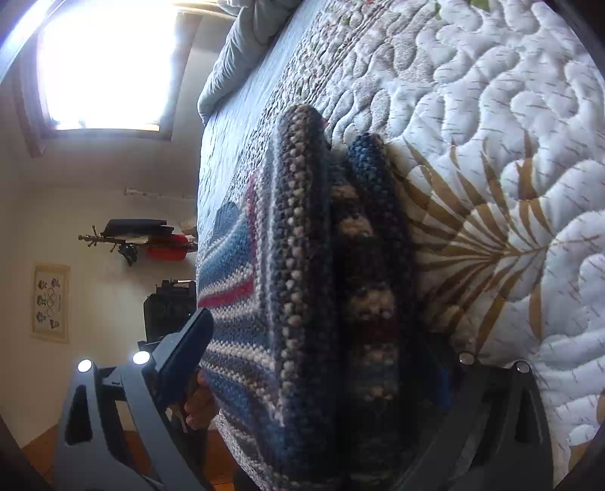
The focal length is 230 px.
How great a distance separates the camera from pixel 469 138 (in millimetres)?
82

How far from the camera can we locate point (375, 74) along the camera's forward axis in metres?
0.136

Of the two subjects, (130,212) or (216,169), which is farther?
(130,212)

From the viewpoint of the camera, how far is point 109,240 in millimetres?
1580

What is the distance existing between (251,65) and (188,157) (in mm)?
1672

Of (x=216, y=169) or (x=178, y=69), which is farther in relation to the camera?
(x=178, y=69)

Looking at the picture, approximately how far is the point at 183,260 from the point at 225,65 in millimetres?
2084

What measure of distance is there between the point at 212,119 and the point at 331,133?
1140mm

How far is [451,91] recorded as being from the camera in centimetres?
8.6

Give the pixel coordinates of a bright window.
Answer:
(106,64)

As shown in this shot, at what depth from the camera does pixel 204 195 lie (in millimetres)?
983

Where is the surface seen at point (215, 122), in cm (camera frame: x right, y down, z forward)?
(-43.1, -61.5, 95.8)

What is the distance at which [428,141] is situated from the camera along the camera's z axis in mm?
102

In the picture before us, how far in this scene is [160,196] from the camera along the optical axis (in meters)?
2.235

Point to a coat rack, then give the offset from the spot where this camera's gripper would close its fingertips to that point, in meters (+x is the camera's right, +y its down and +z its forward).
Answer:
[140,238], offset (-1.503, -0.123, 1.621)

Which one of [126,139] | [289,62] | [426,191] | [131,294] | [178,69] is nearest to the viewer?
[426,191]

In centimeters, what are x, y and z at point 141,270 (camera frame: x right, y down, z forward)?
(-165.8, 23.6, 194.4)

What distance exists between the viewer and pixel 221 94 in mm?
751

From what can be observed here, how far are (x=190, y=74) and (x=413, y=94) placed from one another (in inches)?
69.30
